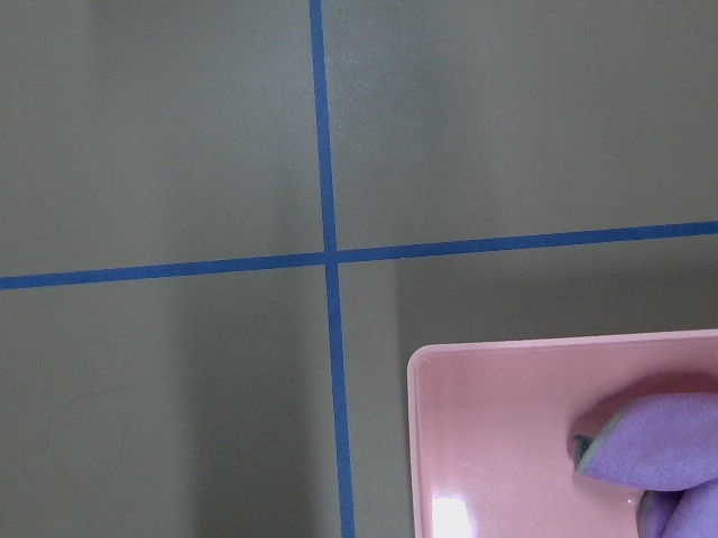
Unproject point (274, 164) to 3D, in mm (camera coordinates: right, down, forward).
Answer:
(-71, -85, 425)

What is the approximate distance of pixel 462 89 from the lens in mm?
426

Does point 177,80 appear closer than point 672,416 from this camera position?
No

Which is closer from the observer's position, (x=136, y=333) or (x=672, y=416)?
(x=672, y=416)

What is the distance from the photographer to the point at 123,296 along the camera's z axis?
41.7 centimetres

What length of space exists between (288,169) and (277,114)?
0.158 ft

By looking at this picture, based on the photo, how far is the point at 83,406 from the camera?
40.6cm

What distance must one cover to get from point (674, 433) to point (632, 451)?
3.0 centimetres

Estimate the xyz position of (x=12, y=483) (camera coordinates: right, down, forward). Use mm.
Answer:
(-270, 168, 400)

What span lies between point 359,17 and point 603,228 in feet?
0.869

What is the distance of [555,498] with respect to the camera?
1.256ft

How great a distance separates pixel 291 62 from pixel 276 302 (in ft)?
0.661

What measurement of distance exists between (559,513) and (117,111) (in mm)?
474

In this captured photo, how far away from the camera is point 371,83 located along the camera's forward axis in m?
0.430

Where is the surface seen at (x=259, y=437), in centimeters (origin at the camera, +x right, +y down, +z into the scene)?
(-7.8, 13.1, 40.0)

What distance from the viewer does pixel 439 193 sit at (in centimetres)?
41.7

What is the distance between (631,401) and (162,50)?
468 mm

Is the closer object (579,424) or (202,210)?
(579,424)

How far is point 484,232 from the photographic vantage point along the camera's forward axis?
1.350 feet

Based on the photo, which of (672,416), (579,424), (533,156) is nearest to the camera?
(672,416)

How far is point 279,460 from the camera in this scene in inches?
15.63

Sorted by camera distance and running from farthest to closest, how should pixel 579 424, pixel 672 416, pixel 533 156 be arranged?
pixel 533 156 → pixel 579 424 → pixel 672 416

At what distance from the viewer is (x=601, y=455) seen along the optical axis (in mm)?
353
